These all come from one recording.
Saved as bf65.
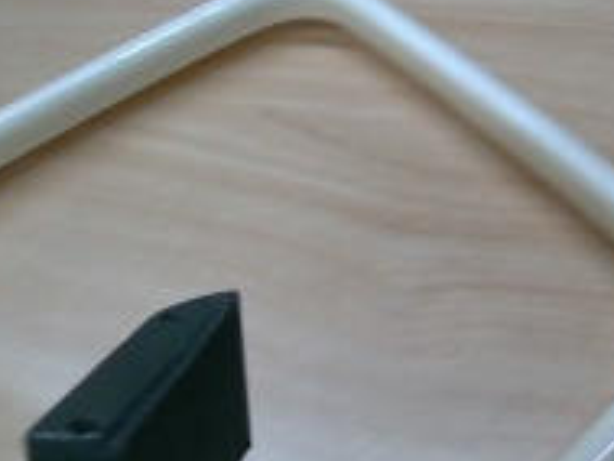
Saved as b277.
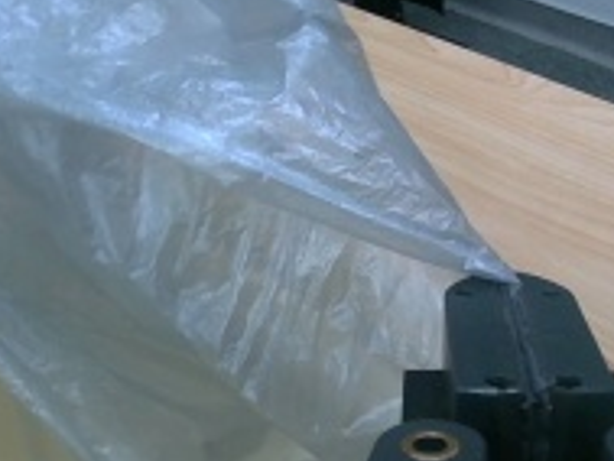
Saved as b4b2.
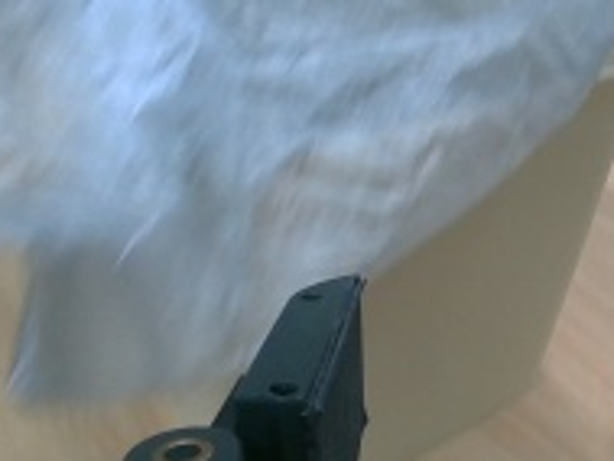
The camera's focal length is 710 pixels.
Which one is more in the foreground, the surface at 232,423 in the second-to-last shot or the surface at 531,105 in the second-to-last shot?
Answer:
The surface at 232,423 in the second-to-last shot
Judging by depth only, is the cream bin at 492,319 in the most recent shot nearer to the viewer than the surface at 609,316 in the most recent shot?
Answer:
Yes
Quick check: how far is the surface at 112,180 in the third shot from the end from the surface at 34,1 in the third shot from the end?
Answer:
0.088 m
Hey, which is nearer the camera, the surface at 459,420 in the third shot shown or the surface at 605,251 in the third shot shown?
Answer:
The surface at 459,420 in the third shot shown
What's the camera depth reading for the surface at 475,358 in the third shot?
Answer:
0.235 m
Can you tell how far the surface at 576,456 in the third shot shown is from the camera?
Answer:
0.246 m
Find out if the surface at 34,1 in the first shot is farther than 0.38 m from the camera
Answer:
No
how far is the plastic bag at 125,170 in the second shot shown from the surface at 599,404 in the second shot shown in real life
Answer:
0.098 m
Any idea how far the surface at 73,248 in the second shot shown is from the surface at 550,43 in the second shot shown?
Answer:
1.724 m
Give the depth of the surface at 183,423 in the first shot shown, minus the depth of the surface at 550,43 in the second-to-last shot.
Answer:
-1.599 m
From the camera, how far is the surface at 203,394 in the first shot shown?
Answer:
0.085 m
